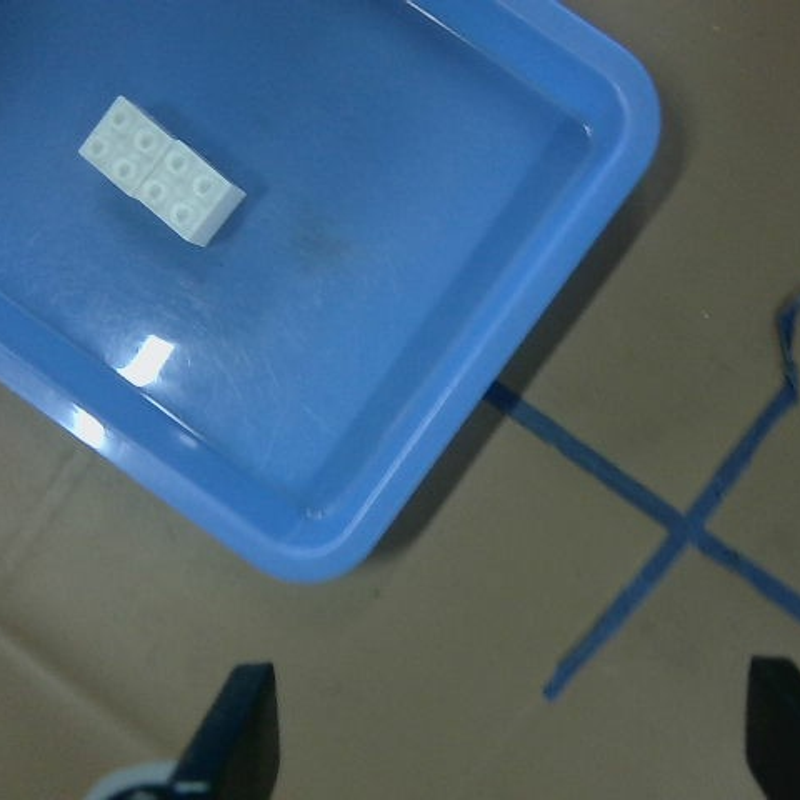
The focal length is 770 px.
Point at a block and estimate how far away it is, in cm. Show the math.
Pixel: (130, 149)
Endpoints: (98, 124), (224, 222)
Span in the image = √((224 - 98)² + (222 - 124)²) = 160 px
Physical span ≈ 6.8 cm
Distance from the camera = focal length × physical span / span in the image = 770 × 6.8 / 160 = 32.7 cm
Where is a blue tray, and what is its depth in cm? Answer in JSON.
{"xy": [434, 154], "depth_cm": 34.8}
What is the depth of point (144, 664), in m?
0.376
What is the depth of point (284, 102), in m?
0.354
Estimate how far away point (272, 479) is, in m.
0.363
